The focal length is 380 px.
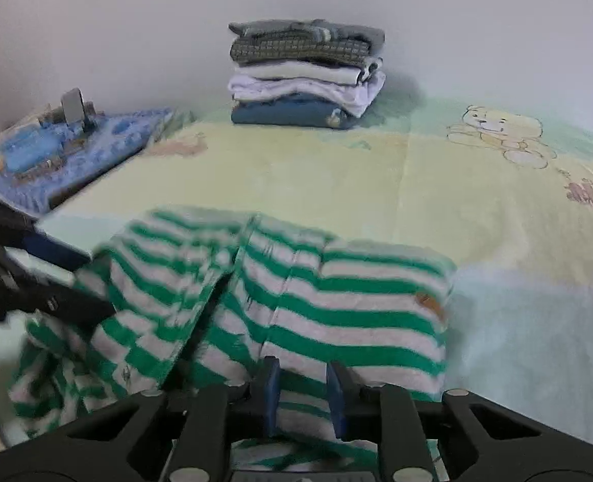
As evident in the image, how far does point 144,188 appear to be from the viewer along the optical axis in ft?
1.516

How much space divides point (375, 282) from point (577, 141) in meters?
0.591

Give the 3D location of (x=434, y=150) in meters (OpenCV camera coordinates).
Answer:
(0.184, -0.125, 0.484)

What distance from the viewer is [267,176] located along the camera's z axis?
44.7 centimetres

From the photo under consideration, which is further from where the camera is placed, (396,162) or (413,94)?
(413,94)

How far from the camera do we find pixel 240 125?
2.049ft

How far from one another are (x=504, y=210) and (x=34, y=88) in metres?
1.512

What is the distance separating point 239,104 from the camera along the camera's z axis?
0.622 metres

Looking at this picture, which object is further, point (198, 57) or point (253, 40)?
point (198, 57)

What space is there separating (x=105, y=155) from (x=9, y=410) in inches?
22.22

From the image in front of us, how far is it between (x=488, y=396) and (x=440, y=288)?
0.072 meters

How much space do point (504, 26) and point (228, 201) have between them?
1.989 feet

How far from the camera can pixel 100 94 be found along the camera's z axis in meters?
1.011

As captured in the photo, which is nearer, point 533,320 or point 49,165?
point 533,320

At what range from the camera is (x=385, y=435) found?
2.60 inches

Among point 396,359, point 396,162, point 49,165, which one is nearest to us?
point 396,359

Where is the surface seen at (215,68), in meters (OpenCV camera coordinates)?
(-0.193, -0.415, 0.838)

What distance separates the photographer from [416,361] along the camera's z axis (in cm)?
15.9

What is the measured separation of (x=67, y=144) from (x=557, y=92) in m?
1.054

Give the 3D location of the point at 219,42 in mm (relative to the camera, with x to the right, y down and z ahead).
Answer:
(-178, -467, 796)

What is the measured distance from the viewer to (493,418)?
0.070 metres

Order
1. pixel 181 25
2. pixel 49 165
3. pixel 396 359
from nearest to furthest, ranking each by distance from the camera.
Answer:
1. pixel 396 359
2. pixel 49 165
3. pixel 181 25

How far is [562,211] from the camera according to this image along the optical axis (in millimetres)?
344
